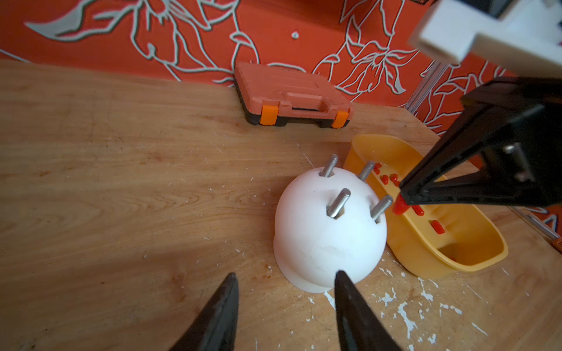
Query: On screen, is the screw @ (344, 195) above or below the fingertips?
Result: above
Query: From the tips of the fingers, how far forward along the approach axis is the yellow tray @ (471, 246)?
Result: 15.9 centimeters
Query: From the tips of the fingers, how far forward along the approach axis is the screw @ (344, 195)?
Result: 6.6 centimeters
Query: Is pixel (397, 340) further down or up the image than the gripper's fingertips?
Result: down
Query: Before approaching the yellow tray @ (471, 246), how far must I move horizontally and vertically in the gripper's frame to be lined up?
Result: 29.0 centimeters right / 15.0 centimeters down
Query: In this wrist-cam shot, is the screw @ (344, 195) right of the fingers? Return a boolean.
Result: true
